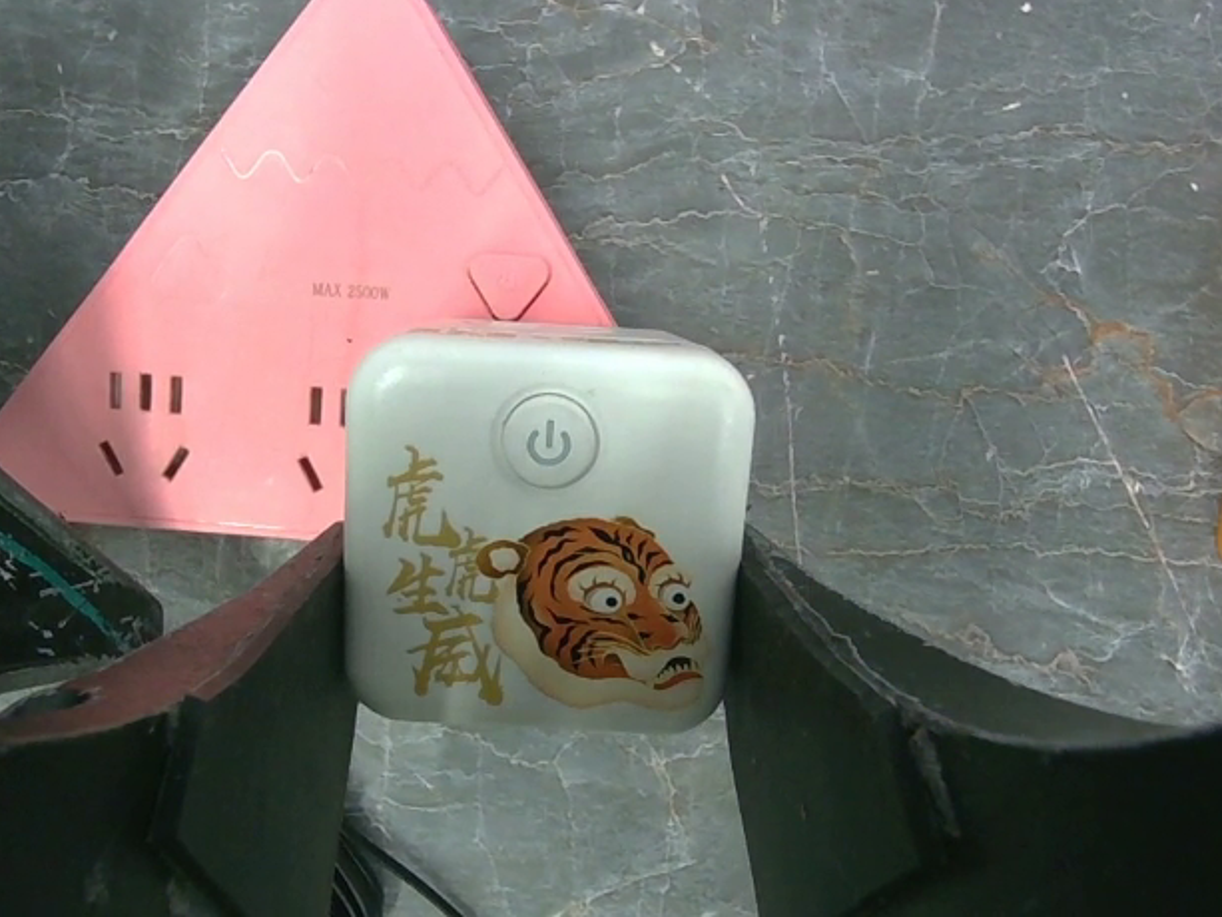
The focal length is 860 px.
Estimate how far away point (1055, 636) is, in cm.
20.7
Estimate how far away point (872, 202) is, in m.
0.217
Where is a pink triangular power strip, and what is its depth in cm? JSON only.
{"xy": [347, 224], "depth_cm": 17.1}
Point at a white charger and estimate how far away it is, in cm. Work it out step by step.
Pixel: (553, 439)
Edge pixels: (345, 522), (742, 529)
Span in the image = sqrt((742 - 345)^2 + (529 - 522)^2) = 397 px
Physical span: about 5.5 cm
Depth = focal length * physical span / span in the image = 860 * 5.5 / 397 = 11.9 cm
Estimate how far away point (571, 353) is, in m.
0.119
